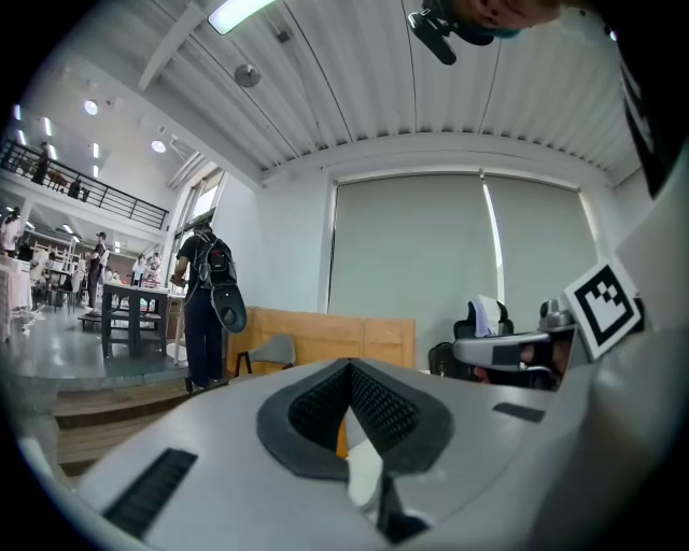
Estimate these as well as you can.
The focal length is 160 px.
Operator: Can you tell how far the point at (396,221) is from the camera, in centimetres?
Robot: Approx. 155 centimetres.
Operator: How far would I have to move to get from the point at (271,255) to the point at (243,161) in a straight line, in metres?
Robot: Approx. 1.33 metres.
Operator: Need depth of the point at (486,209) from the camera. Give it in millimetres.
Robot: Approx. 1278 millimetres.
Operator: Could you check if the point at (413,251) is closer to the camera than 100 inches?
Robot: Yep.
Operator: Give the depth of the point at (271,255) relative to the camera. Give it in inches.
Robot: Approx. 68 inches.
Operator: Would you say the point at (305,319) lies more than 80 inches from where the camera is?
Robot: Nope.
